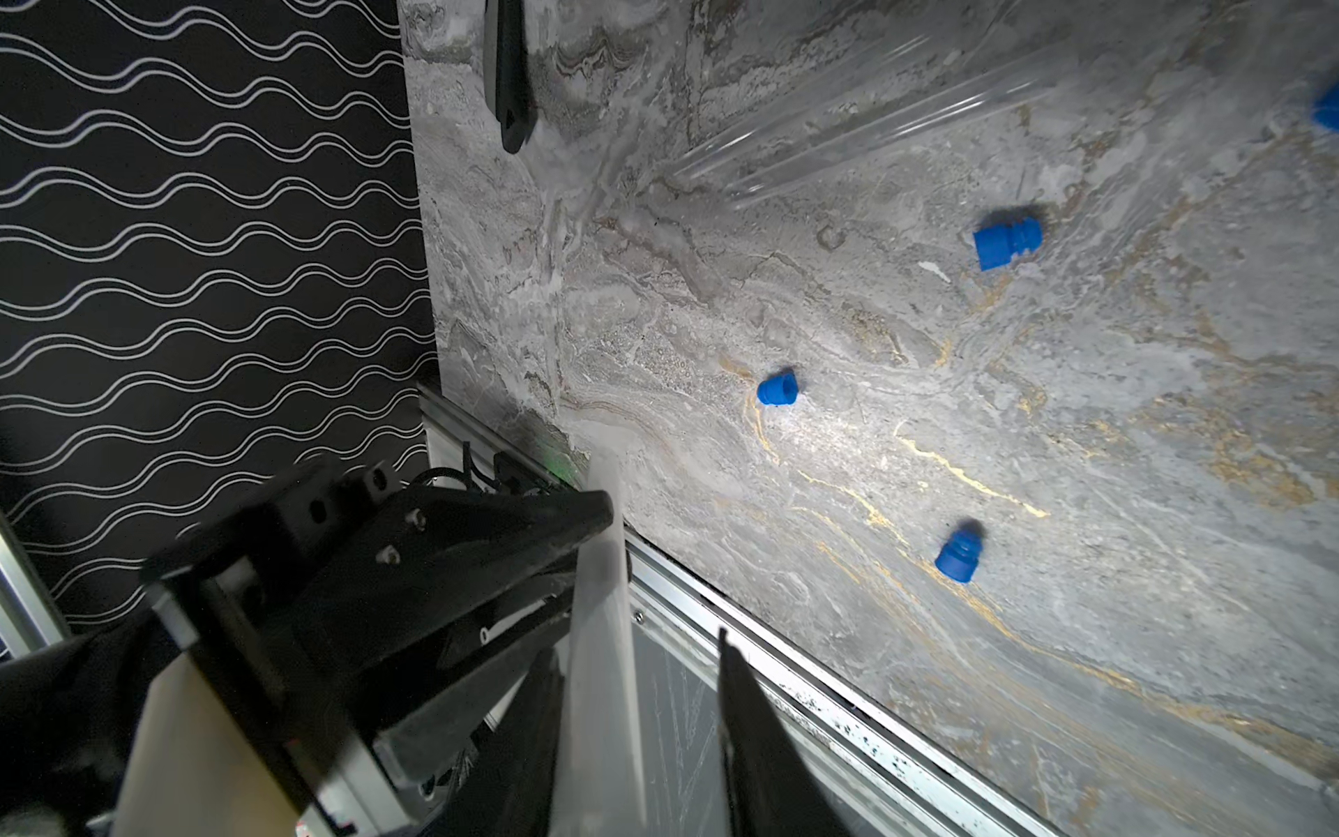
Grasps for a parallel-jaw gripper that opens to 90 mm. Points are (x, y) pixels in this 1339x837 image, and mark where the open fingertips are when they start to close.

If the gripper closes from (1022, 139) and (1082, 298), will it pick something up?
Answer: No

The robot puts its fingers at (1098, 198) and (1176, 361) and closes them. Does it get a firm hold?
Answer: No

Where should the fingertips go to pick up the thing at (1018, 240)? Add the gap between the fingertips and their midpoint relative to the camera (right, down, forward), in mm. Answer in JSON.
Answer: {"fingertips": [[933, 288], [1105, 183]], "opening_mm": 61, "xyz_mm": [147, -64, 191]}

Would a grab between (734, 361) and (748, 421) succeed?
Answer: No

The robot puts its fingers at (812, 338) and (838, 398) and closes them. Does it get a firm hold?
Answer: No

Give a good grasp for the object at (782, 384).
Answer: [[775, 356], [786, 420]]

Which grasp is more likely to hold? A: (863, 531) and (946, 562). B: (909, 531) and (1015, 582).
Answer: B

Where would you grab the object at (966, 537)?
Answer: [[920, 531], [1006, 569]]

